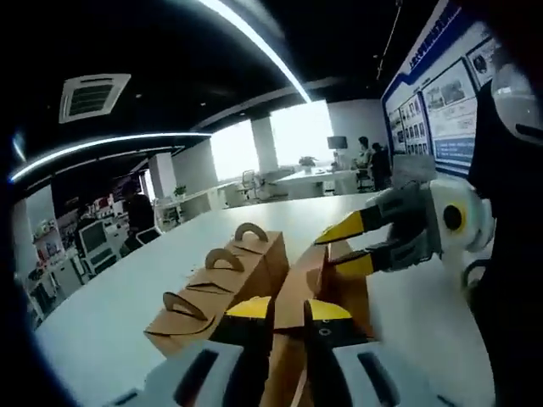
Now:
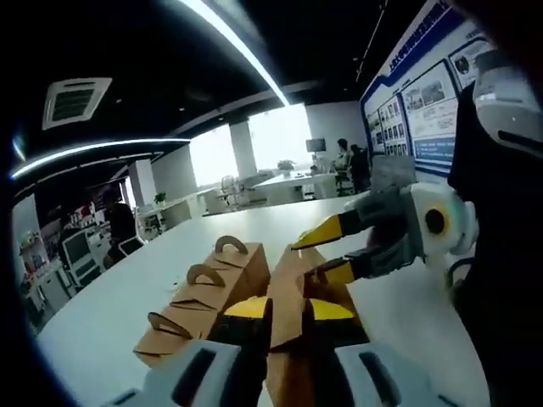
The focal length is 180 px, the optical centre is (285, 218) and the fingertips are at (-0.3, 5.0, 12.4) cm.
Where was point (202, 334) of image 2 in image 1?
[214, 318]
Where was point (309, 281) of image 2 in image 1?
[328, 273]
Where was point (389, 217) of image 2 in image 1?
[409, 212]
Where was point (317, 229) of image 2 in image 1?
[340, 224]
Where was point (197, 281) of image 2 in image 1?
[215, 265]
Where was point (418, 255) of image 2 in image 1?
[435, 251]
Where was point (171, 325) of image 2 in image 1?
[186, 305]
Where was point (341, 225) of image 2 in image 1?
[363, 221]
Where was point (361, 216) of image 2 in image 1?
[381, 212]
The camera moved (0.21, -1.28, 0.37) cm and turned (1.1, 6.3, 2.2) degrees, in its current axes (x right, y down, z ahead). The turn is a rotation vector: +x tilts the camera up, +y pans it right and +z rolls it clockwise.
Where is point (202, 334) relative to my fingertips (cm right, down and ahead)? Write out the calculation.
Match in image 1: (214, 318)
Lens distortion: too large to triangulate
Depth by eye: about 14.5 cm
Right of the camera: about -8.7 cm
Down from the camera: about 12.2 cm
Offset = (right, down, depth) - fingertips = (-8.7, 12.2, 14.5) - (-0.3, 5.0, 12.4) = (-8.4, 7.2, 2.1) cm
Would the fingertips close on that exact spot? no
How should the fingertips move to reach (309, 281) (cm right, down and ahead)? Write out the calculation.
Match in image 1: (328, 273)
Lens distortion: small
Without the rotation = (328, 273) rotated by (-1.1, -6.3, -2.2) degrees = (310, 274)
Disparity in y = 274 - 281 = -7 px, too small to triangulate
Depth by eye: about 15.6 cm
Right of the camera: about 2.2 cm
Down from the camera: about 5.8 cm
Offset = (right, down, depth) - fingertips = (2.2, 5.8, 15.6) - (-0.3, 5.0, 12.4) = (2.5, 0.8, 3.2) cm
Would the fingertips close on that exact spot? no
